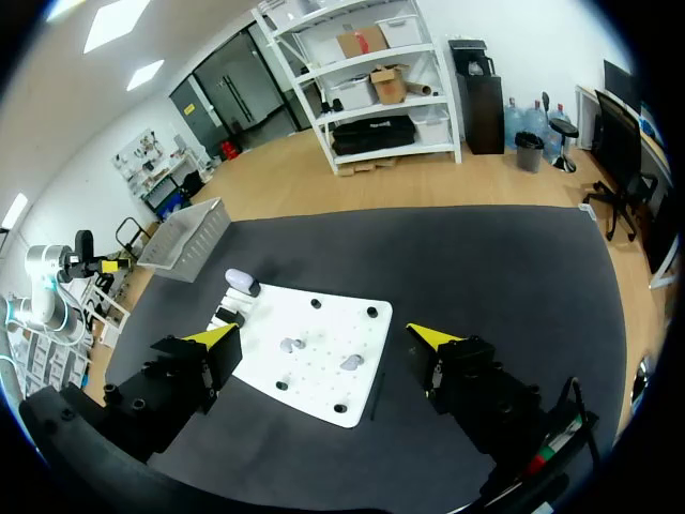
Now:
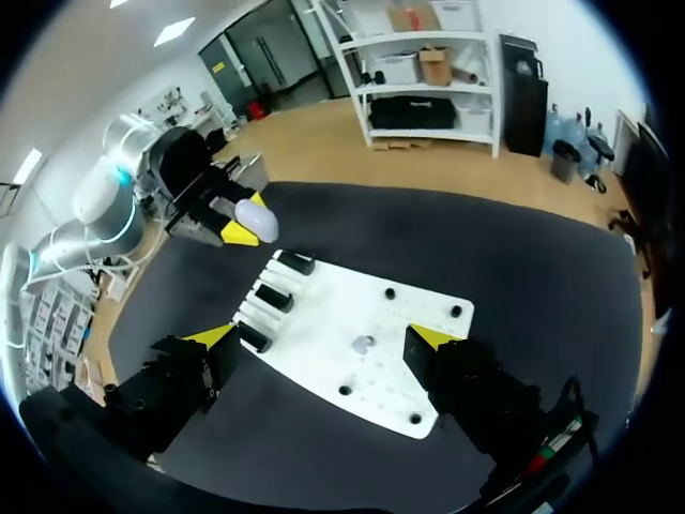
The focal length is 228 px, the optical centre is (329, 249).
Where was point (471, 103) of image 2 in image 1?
[428, 115]
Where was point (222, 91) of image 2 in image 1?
[194, 133]
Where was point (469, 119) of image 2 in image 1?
[428, 131]
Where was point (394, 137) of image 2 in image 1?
[358, 161]
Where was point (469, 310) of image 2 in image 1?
[388, 309]
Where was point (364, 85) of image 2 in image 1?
[323, 114]
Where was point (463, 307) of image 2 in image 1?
[379, 308]
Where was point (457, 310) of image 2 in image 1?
[374, 311]
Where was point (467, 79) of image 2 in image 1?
[420, 92]
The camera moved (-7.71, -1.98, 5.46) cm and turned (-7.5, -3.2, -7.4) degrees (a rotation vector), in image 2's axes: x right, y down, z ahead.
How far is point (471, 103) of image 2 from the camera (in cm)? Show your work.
Same point in image 1: (428, 115)
Lens distortion: too large to triangulate
Depth ≈ 124.9 cm
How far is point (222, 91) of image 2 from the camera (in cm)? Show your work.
Same point in image 1: (194, 133)
Lens distortion: too large to triangulate
Depth ≈ 340.5 cm
